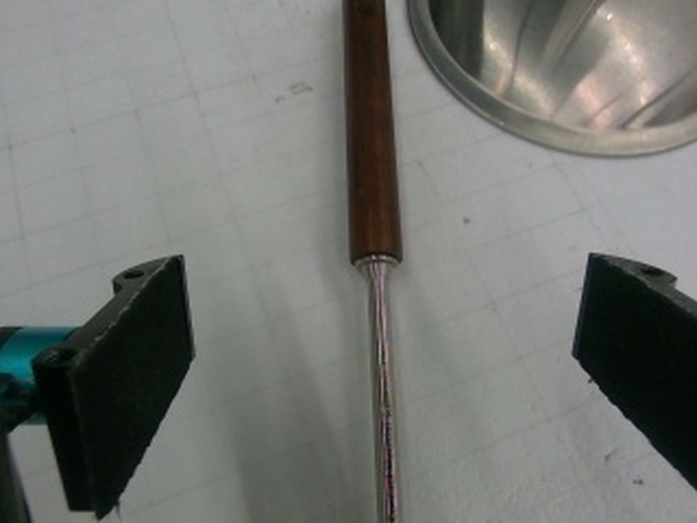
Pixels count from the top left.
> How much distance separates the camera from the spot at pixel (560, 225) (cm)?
17cm.
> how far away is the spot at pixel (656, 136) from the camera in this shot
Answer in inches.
7in.
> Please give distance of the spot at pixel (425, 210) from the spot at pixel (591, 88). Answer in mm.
81mm.
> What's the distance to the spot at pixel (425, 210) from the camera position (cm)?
17cm.
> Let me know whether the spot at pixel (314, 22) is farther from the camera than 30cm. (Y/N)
N.
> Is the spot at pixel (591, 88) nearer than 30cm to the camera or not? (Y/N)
Y.
